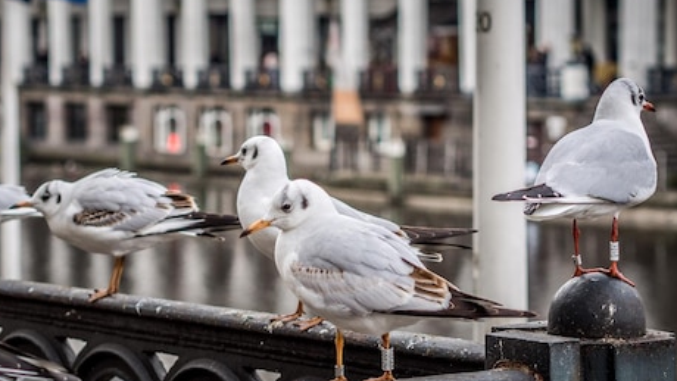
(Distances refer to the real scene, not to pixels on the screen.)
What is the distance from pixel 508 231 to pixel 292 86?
1688 inches

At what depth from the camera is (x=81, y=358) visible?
25.2 ft

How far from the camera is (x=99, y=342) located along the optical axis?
25.2 feet

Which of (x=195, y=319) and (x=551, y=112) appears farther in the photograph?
(x=551, y=112)

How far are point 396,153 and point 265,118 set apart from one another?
14.1 meters

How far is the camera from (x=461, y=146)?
134 feet

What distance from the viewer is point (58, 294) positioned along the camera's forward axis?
7.92 meters

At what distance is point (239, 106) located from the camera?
172ft

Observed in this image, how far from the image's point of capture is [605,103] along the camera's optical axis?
661cm

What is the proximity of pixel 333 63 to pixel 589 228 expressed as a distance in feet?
54.8

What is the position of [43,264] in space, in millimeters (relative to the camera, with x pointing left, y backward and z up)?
(4622, -28296, -1152)

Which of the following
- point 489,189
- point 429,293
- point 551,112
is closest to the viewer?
point 429,293

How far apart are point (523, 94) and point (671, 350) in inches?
147

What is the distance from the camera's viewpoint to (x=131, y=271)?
27.5 meters

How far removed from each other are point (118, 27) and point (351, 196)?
26024 millimetres

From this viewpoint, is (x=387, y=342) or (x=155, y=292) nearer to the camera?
(x=387, y=342)

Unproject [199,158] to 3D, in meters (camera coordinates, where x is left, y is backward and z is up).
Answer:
(3.52, -45.79, 0.82)

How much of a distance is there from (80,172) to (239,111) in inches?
194

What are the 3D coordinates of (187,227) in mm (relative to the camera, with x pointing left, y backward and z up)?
(660, -7919, -161)

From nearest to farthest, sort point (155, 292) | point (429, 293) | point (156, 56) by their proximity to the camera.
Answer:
point (429, 293)
point (155, 292)
point (156, 56)

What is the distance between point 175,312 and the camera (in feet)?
23.4

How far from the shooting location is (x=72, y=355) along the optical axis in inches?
311

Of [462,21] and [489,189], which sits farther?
[462,21]
